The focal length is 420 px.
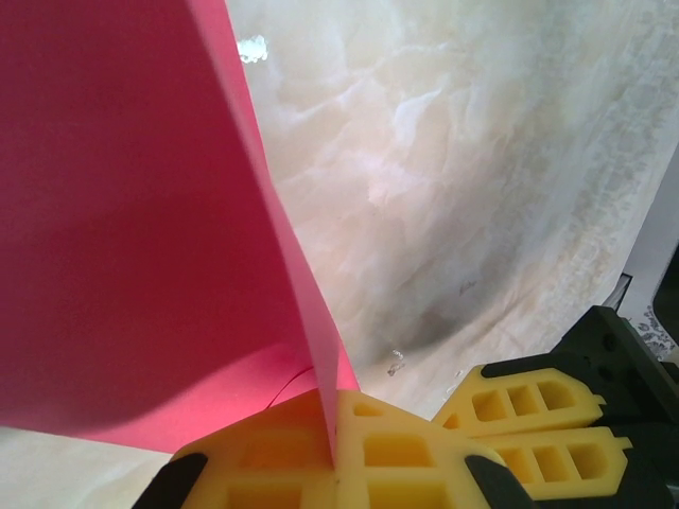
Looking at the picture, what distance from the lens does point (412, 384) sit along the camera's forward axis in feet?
0.663

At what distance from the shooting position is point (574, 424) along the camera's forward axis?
0.125 metres

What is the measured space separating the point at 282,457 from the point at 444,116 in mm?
111

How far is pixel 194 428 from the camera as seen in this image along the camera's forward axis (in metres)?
0.108

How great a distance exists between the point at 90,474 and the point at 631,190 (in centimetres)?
45.6

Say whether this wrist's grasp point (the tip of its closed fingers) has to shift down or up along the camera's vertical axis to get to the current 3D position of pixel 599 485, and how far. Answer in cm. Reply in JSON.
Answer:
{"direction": "down", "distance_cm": 2.7}

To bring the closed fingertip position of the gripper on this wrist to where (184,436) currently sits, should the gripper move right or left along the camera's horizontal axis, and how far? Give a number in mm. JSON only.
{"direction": "left", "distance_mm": 39}

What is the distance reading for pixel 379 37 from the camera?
10.2cm

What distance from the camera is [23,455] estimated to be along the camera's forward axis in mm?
82

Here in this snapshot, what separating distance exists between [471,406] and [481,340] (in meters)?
0.123

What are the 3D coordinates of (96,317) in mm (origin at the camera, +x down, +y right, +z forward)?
(11, -44, 78)

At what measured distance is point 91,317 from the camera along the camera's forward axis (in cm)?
7.7

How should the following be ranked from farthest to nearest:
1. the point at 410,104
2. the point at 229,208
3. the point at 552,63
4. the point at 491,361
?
the point at 491,361 → the point at 552,63 → the point at 410,104 → the point at 229,208

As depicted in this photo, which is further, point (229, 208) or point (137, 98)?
point (229, 208)

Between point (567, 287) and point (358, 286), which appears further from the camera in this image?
point (567, 287)

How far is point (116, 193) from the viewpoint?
0.072 m

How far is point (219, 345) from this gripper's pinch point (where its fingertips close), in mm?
32

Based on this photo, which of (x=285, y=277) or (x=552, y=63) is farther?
(x=552, y=63)

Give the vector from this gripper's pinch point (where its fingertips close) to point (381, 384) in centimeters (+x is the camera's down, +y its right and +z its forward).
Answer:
(2.0, 2.0, 8.6)

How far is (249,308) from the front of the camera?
0.342 feet

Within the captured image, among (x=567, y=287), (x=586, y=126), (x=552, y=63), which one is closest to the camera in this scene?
(x=552, y=63)

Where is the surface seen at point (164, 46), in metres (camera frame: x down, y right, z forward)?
(-0.035, -0.028, 0.068)

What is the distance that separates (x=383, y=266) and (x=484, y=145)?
0.063m

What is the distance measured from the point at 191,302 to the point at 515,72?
140mm

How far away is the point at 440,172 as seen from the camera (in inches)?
5.70

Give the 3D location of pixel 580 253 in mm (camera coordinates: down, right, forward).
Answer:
(-3, 205, 343)

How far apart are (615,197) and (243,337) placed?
365 mm
